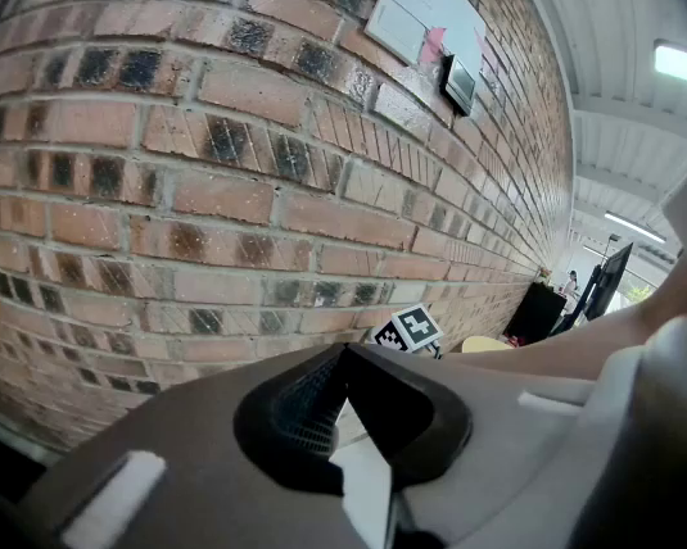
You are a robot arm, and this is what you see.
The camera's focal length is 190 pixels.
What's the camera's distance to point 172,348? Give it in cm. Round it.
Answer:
23 centimeters.
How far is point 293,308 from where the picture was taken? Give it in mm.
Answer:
302 millimeters.
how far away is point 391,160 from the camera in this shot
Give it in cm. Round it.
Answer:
25 centimeters.
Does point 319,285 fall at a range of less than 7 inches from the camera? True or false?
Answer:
False.
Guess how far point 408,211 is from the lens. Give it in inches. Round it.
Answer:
12 inches.
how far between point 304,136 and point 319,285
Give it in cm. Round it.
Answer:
21 centimeters.
